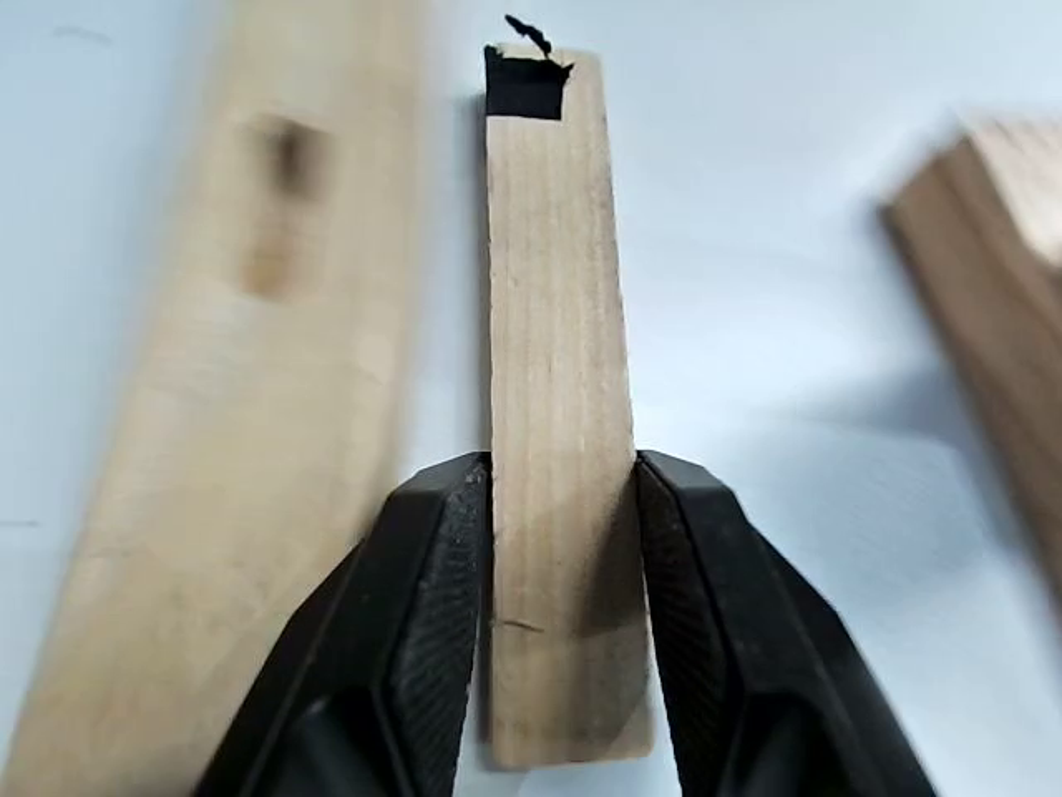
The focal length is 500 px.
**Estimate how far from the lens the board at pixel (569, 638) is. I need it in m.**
It's about 0.084 m away.

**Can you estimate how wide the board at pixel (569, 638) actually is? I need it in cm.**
About 2.7 cm, judging by the image.

